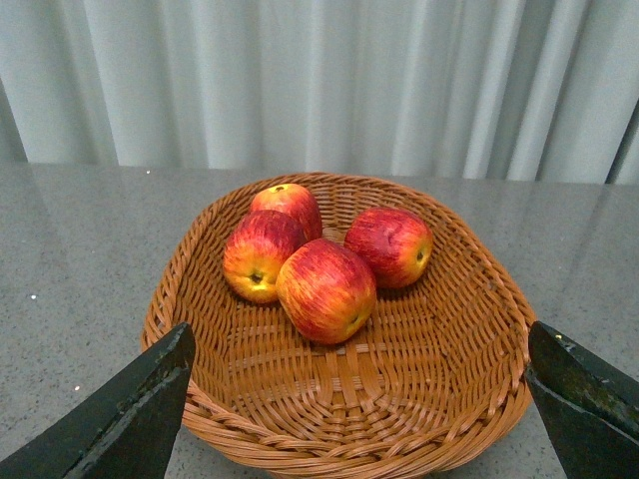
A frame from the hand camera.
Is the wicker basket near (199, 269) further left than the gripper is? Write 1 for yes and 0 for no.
1
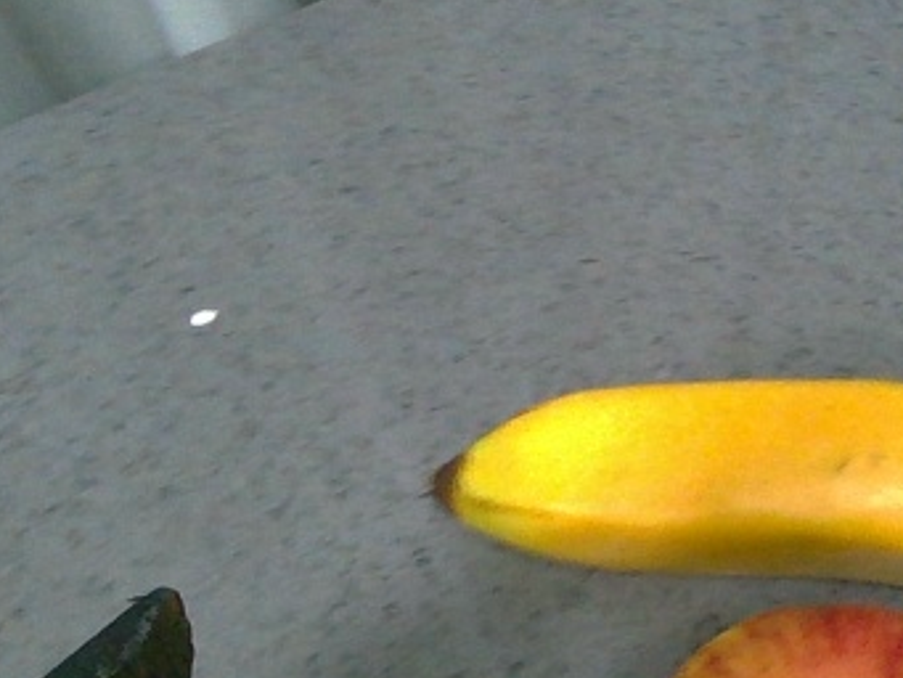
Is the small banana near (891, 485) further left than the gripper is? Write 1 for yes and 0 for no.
0
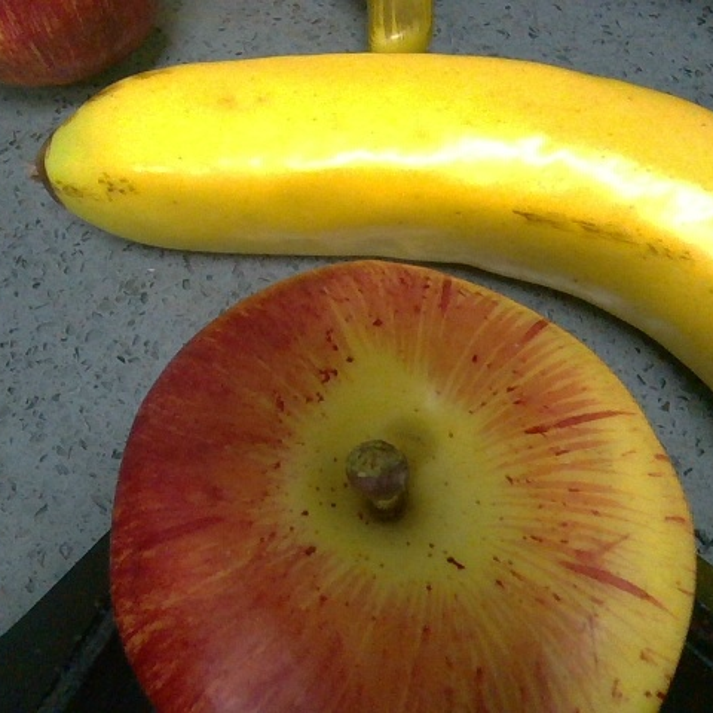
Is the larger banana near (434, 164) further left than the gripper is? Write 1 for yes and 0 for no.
0
